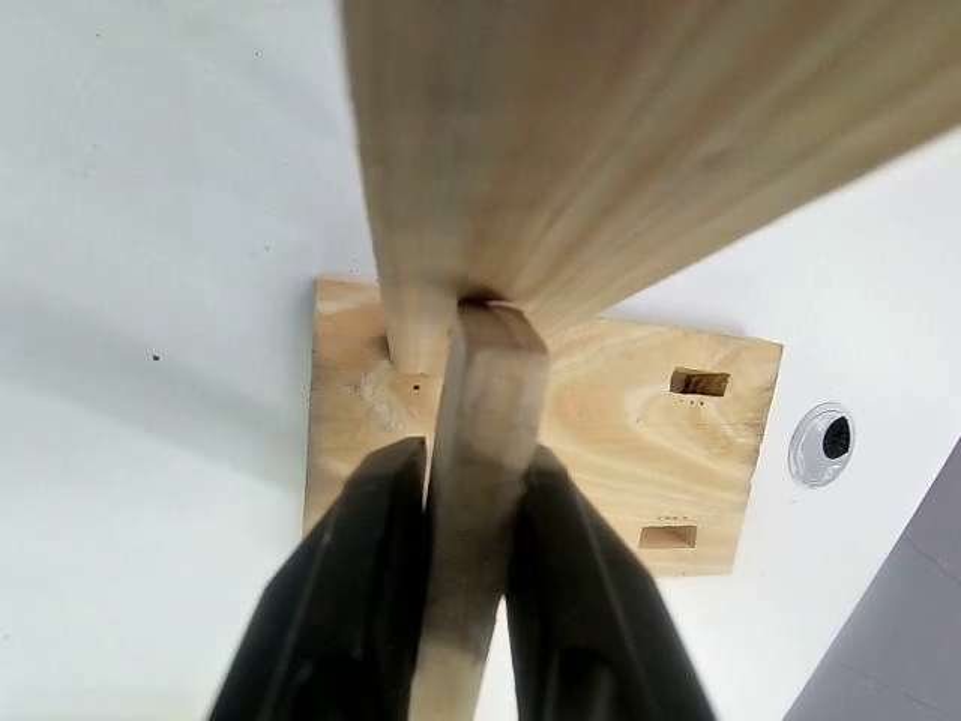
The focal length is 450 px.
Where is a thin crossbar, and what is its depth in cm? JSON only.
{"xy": [478, 449], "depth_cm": 6.6}
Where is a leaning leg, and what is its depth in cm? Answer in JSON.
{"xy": [632, 135], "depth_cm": 5.4}
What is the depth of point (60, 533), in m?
0.167
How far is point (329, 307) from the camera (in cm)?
15.3
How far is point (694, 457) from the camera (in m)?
0.195
